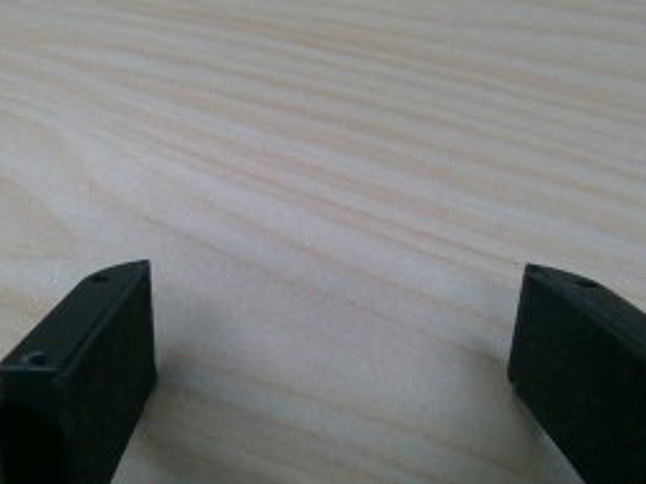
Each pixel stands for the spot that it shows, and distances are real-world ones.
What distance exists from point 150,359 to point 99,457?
0.021m

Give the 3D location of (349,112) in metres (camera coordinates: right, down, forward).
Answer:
(0.006, -0.033, 0.142)

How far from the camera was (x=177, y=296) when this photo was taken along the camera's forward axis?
11.1 cm

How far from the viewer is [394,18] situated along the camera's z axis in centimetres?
16.2

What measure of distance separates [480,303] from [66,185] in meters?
0.096

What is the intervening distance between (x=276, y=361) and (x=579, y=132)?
0.096 meters

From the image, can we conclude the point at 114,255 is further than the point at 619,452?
Yes

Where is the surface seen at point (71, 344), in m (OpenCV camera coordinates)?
(-0.028, 0.011, 0.059)

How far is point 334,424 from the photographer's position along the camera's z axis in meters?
0.100

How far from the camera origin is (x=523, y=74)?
0.153m

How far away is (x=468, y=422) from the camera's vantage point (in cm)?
10.2

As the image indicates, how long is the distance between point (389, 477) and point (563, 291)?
0.044 meters

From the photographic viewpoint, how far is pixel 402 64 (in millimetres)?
152

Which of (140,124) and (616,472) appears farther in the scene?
(140,124)

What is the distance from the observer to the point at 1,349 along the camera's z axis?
4.03 inches

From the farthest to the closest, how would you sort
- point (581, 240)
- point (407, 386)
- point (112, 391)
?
point (581, 240)
point (407, 386)
point (112, 391)

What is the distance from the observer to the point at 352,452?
0.097 meters

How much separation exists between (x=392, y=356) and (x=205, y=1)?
119 millimetres

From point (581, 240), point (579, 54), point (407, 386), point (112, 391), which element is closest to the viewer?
point (112, 391)

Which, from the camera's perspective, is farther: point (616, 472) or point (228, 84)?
point (228, 84)

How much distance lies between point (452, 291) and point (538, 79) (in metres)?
0.071

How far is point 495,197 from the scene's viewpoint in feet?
0.427

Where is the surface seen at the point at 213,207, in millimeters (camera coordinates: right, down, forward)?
(-25, -8, 123)
